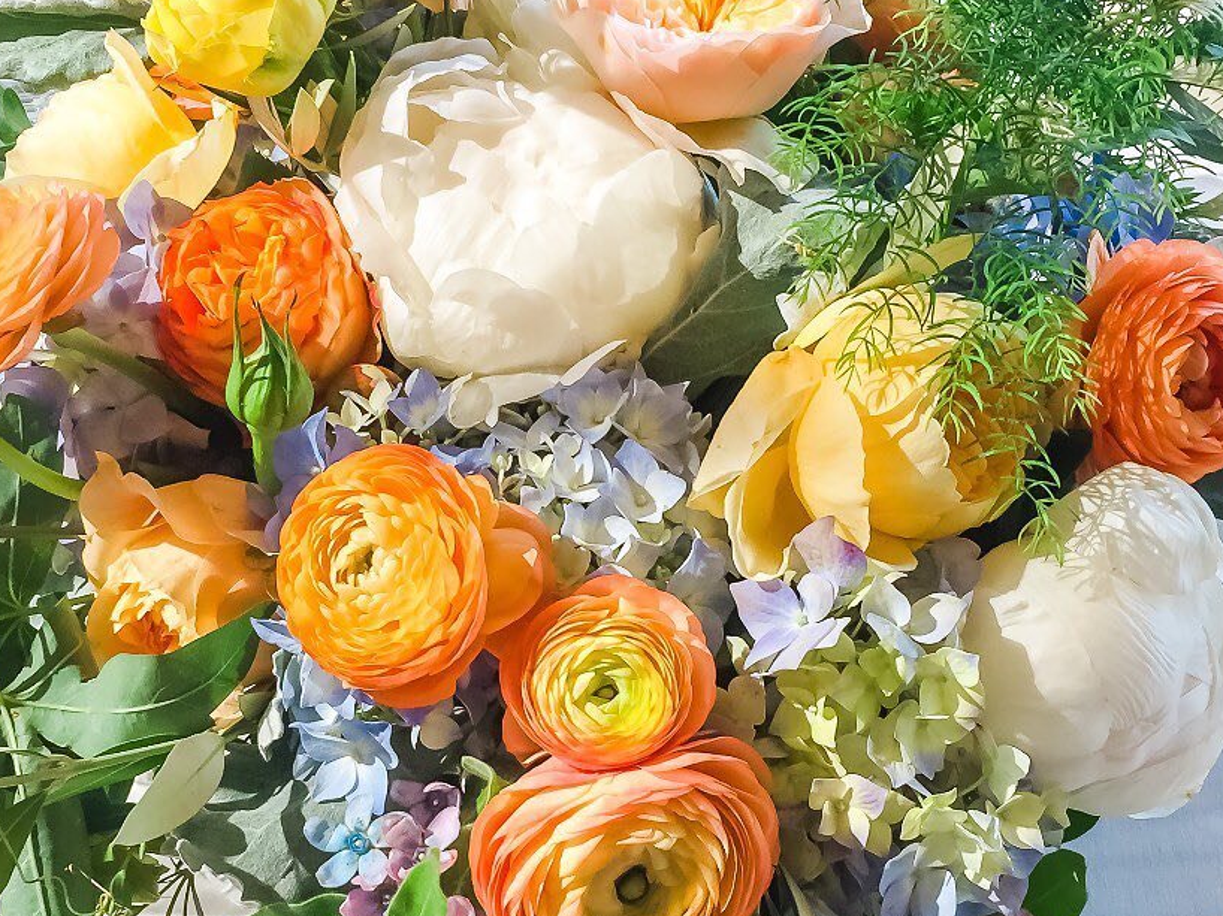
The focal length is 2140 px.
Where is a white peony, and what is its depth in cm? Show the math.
Position in the image: (515, 215)
Edges: (362, 109), (660, 323)
Size in pixels = sqrt((660 - 362)**2 + (323 - 109)**2) = 367 px
True size ~ 10.2 cm
Depth = focal length * true size / size in pixels = 2140 * 10.2 / 367 = 59.5 cm
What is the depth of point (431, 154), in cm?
59.5
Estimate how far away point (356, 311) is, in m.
0.611
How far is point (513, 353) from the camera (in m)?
0.595
